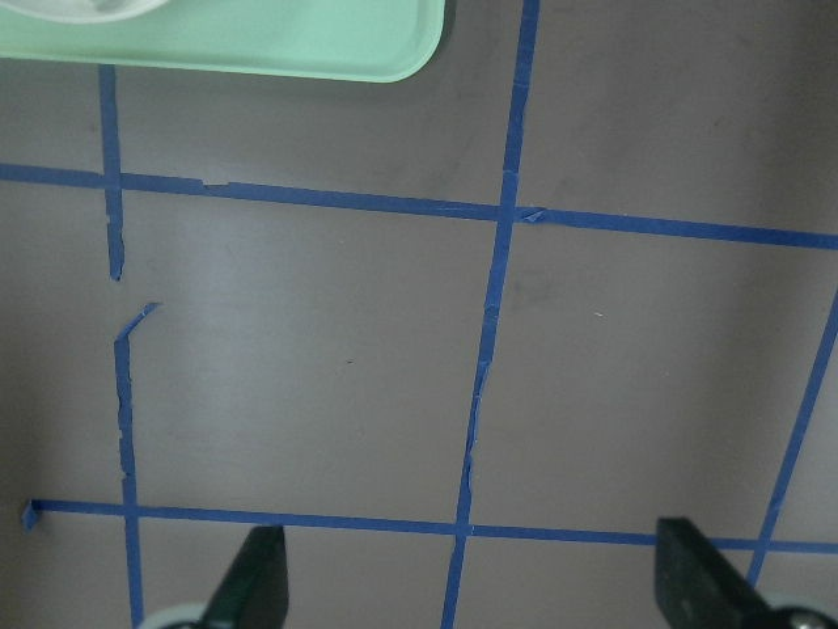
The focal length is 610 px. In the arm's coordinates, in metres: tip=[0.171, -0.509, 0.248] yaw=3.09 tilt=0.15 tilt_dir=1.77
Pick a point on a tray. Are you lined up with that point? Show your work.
Tray: pixel (347, 39)
Where the gripper would land: (427, 311)
Error right in the image ≈ -0.043 m
Error up in the image ≈ 0.165 m
Image right, in the arm's axes = (cos(yaw), sin(yaw)) = (cos(3.09), sin(3.09)) = (-0.999, 0.052)
Image up, in the arm's axes = (-sin(yaw), cos(yaw)) = (-0.052, -0.999)
Move = error right · image right + error up · image up = -0.043 · (-0.999, 0.052) + 0.165 · (-0.052, -0.999) = (0.034, -0.167) m
Goal = tip + move = (0.171, -0.509) + (0.034, -0.167) = (0.205, -0.676) m
Distance to move = √(0.034² + (-0.167)²) = 0.170 m
Lined up (within 0.02 m)? 0.170 ≥ 0.02, so no
